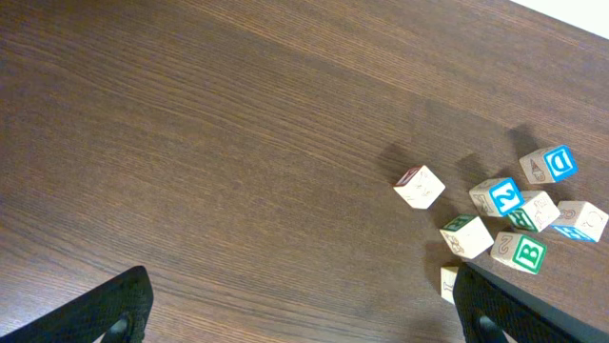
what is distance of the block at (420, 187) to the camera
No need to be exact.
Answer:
The block at (420, 187) has a depth from the camera of 12 inches.
